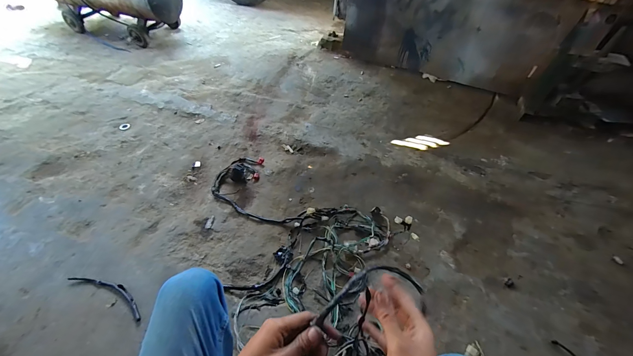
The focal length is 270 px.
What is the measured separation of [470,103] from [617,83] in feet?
2.638

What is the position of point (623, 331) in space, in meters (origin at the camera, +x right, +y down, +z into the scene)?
(0.855, 0.428, 0.749)

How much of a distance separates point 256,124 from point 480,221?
1082mm

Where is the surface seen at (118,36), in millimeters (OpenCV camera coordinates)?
(-1438, -1027, 1952)

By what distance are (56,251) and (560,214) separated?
180.9 cm

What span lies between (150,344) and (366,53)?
1.781 metres

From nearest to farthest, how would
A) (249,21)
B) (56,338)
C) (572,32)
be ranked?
(56,338)
(572,32)
(249,21)

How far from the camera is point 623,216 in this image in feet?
3.489

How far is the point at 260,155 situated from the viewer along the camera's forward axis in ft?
4.026

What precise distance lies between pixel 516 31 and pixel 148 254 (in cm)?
188.3

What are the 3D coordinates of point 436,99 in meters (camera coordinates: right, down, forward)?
(0.699, -0.460, 1.568)

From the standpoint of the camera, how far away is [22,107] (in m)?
1.381

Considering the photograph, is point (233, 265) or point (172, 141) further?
point (172, 141)

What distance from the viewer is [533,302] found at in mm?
837

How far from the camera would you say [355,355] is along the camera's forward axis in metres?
0.697

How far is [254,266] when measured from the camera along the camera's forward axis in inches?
34.77

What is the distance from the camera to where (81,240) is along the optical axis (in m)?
0.916

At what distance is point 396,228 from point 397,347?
0.689 metres

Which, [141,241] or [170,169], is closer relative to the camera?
[141,241]

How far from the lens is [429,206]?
3.439 feet

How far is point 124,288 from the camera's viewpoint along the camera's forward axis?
2.574 feet

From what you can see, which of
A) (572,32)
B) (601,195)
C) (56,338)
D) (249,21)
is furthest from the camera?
(249,21)

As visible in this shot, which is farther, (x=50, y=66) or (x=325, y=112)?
(x=50, y=66)
